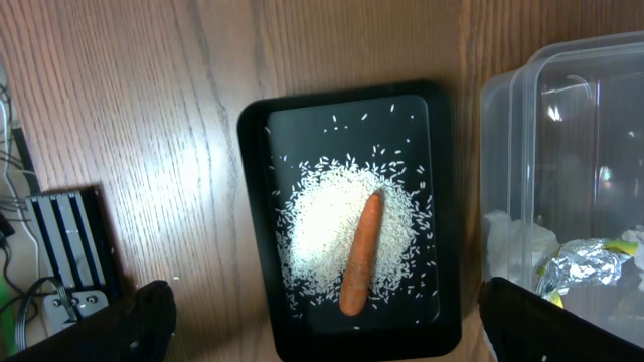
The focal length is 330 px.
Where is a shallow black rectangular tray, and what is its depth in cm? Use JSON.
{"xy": [410, 330], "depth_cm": 36.5}
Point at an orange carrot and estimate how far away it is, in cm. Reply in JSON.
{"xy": [354, 291], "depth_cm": 33.5}
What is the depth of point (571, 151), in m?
0.323
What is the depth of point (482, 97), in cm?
31.5
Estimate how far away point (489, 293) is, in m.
0.092
